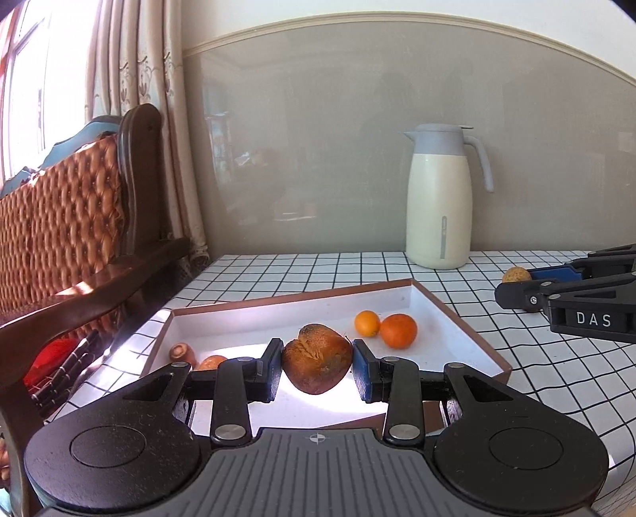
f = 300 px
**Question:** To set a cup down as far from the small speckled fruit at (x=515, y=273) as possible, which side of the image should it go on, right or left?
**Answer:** Left.

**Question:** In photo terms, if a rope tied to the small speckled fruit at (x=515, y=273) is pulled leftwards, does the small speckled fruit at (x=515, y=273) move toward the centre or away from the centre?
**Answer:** Toward the centre.

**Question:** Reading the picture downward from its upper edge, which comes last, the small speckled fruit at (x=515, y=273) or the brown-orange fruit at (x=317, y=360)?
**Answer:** The brown-orange fruit.

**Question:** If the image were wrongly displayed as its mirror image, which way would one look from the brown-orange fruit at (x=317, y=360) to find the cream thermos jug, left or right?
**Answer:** Left.

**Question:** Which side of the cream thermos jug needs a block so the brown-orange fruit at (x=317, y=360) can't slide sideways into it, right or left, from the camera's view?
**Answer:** Left.

